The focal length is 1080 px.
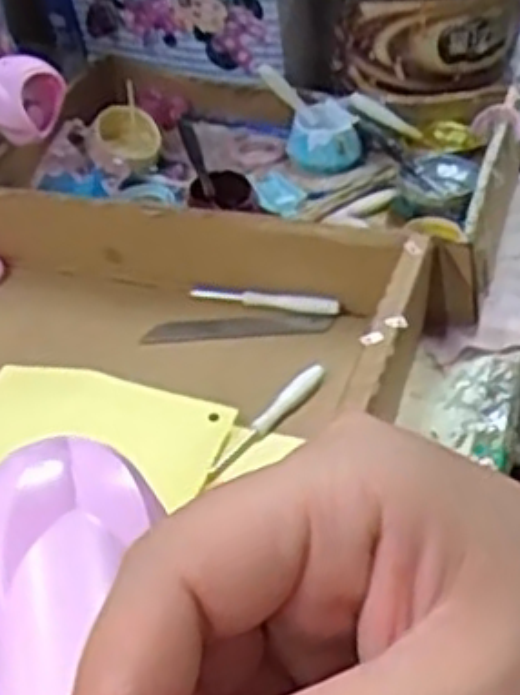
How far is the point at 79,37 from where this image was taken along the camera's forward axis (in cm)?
73.9

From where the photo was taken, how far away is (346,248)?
537 mm

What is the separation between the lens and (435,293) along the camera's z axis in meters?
0.54

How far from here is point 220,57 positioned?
2.285 feet

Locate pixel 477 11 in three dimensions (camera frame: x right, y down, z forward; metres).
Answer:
(0.135, -0.208, 0.657)

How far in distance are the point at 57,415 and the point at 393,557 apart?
1.126ft

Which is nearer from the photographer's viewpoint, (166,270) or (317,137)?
(166,270)

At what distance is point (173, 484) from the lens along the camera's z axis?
46.0 cm

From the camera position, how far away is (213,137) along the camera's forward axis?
724mm

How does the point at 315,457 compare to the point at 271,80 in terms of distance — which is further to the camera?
the point at 271,80

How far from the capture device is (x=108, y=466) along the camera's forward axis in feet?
0.83

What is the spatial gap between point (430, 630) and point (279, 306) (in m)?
0.40

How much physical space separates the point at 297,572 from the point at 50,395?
349mm

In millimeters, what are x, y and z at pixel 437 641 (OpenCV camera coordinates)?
(27, 45, 166)

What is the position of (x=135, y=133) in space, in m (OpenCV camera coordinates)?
(-0.081, -0.138, 0.690)

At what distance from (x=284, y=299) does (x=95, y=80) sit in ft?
0.79

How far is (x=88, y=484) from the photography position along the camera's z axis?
246 millimetres

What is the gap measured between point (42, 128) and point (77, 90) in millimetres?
87

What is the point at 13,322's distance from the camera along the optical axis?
1.868 feet

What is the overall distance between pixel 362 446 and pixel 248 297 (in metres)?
0.39

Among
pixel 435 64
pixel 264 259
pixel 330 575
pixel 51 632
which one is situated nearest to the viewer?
pixel 330 575

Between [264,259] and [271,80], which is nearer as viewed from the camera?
[264,259]

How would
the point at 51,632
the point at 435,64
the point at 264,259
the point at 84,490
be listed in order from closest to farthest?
the point at 51,632, the point at 84,490, the point at 264,259, the point at 435,64
